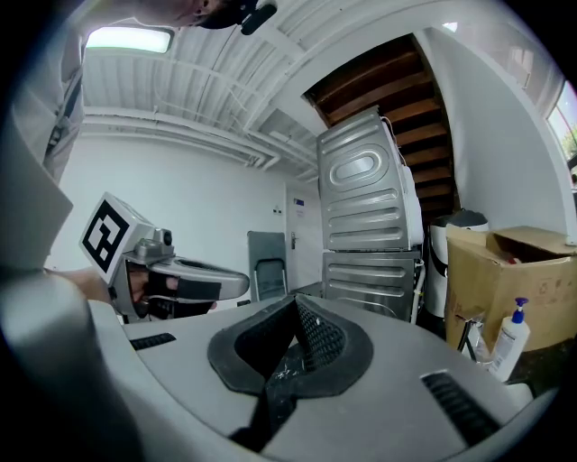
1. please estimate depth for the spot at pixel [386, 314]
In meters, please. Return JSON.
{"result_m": 0.513}
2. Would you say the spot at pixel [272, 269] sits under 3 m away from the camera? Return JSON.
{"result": true}
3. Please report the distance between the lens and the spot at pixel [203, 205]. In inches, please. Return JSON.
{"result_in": 61.0}
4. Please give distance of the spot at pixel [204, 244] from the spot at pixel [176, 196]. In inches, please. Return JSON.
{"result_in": 27.5}
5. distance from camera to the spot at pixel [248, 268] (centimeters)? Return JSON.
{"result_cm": 173.1}
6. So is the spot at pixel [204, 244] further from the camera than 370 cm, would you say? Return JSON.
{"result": false}
